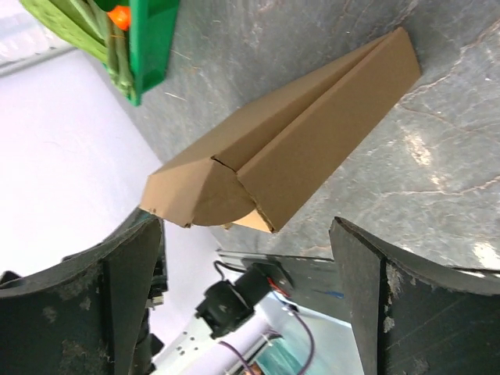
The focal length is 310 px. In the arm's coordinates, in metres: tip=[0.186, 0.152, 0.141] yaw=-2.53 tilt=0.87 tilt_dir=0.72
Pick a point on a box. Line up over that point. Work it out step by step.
Box: pixel (312, 133)
Spot straight below the gripper: (398, 107)
Error right in the picture ≈ -0.003 m
Error up in the picture ≈ 0.033 m, after correcting for the viewing angle (in raw pixels, the point is below the landing spot)
Picture right, in the arm's axes = (cos(yaw), sin(yaw)) = (cos(-2.53), sin(-2.53)) = (-0.819, -0.574)
Picture up, in the arm's axes = (-sin(yaw), cos(yaw)) = (0.574, -0.819)
Move = error right × picture right + error up × picture up = -0.003 × (-0.819, -0.574) + 0.033 × (0.574, -0.819) = (0.021, -0.025) m
Target = tip + move = (0.186, 0.152) + (0.021, -0.025) = (0.207, 0.127) m
Length of the move = √(0.021² + (-0.025)²) = 0.033 m
Lined up already (within 0.02 m)? 0.033 ≥ 0.02, so no
